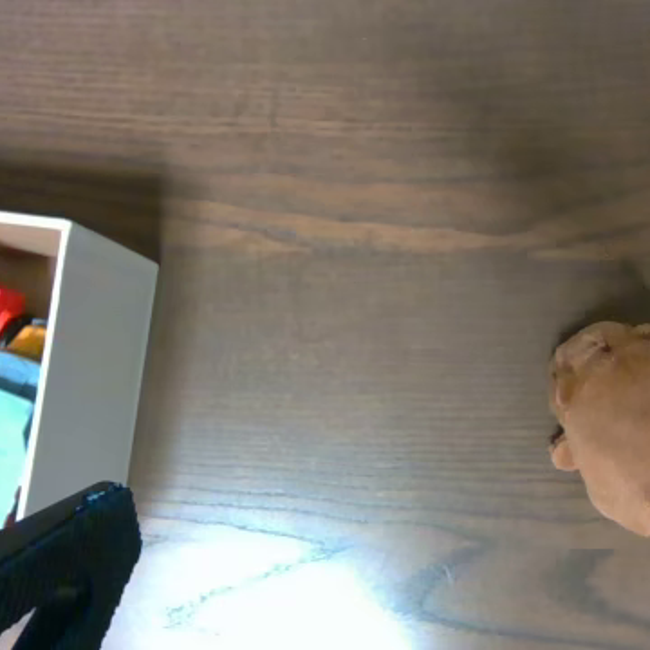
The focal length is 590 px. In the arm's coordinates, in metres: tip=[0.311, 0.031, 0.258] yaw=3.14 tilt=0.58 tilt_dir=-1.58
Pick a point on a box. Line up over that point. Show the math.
Box: pixel (83, 280)
Going straight down, the gripper lands at: (406, 445)
Gap right in the picture ≈ -0.159 m
Gap up in the picture ≈ 0.085 m
Picture right, in the arm's axes = (cos(yaw), sin(yaw)) = (cos(3.14), sin(3.14)) = (-1.000, 0.002)
Picture up, in the arm's axes = (-sin(yaw), cos(yaw)) = (-0.002, -1.000)
Move = gap right × picture right + gap up × picture up = -0.159 × (-1.000, 0.002) + 0.085 × (-0.002, -1.000) = (0.159, -0.085) m
New position = tip + move = (0.311, 0.031) + (0.159, -0.085) = (0.470, -0.054) m
Length of the move = √(0.159² + (-0.085)²) = 0.180 m
Lined up before the move (within 0.02 m)? 0.180 ≥ 0.02, so no
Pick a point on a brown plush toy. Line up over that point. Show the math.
Brown plush toy: pixel (647, 441)
Going straight down, the gripper lands at: (406, 445)
Gap right in the picture ≈ 0.117 m
Gap up in the picture ≈ 0.007 m
Picture right, in the arm's axes = (cos(yaw), sin(yaw)) = (cos(3.14), sin(3.14)) = (-1.000, 0.002)
Picture up, in the arm's axes = (-sin(yaw), cos(yaw)) = (-0.002, -1.000)
Move = gap right × picture right + gap up × picture up = 0.117 × (-1.000, 0.002) + 0.007 × (-0.002, -1.000) = (-0.117, -0.007) m
New position = tip + move = (0.311, 0.031) + (-0.117, -0.007) = (0.194, 0.024) m
Length of the move = √((-0.117)² + (-0.007)²) = 0.117 m
Lined up before the move (within 0.02 m)? 0.117 ≥ 0.02, so no
